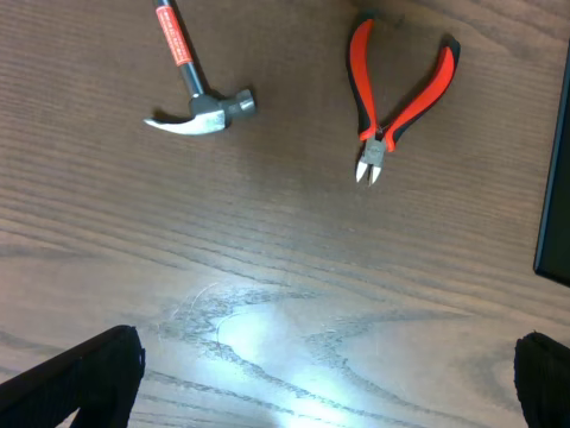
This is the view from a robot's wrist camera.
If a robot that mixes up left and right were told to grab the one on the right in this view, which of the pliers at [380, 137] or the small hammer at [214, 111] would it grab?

the small hammer

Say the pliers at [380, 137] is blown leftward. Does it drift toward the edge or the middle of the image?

the middle

